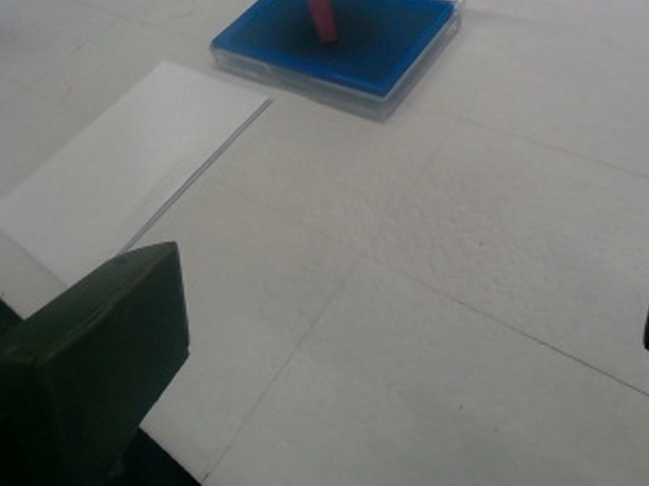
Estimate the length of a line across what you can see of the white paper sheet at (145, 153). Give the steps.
Actual size ≈ 14.7 cm
Edges: (30, 253), (227, 84)
Apparent size = √((227 - 30)² + (253 - 84)²) = 260 px
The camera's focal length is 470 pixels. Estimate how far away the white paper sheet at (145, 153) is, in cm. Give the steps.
Depth = focal length × actual size / apparent size = 470 × 14.7 / 260 = 26.6 cm
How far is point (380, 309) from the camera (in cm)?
19.3
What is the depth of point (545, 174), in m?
0.22
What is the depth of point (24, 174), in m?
0.29
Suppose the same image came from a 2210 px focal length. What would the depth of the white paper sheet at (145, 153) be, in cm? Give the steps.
Depth = focal length × actual size / apparent size = 2210 × 14.7 / 260 = 125.0 cm
